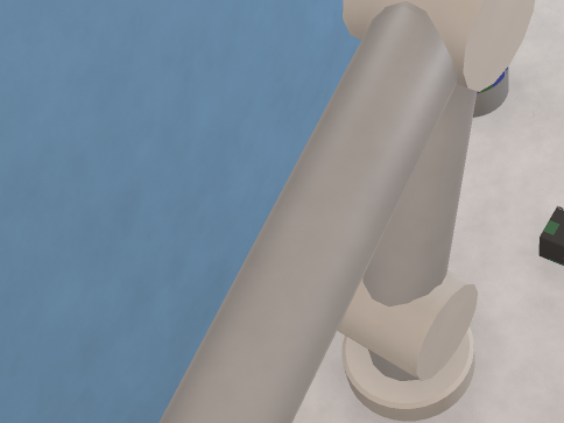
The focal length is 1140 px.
Operator: Tell me the distance from the viewpoint to the surface at (417, 67).
Robot: 0.766 metres.
Operator: Taking depth into account, what's the distance between the surface at (500, 184) and the surface at (297, 142)?
Robot: 0.227 metres.
Operator: Can you tell how far the surface at (474, 122) is from the camera?
Robot: 1.268 metres.
Operator: Depth to the surface at (297, 142), please.
Robot: 1.171 metres.
Operator: Please tell me the depth of the surface at (71, 98) as seen from the camera.
Robot: 0.821 metres.
Operator: When you look at this photo, can you tell me which of the two, the surface at (445, 21) or the surface at (500, 184), is positioned farther away from the camera that took it?
Robot: The surface at (500, 184).
Operator: What's the depth to the surface at (381, 277)?
Robot: 0.961 metres.
Operator: What's the as-the-crow-flies distance from the surface at (381, 277) to the surface at (474, 122)?
Robot: 0.369 metres.
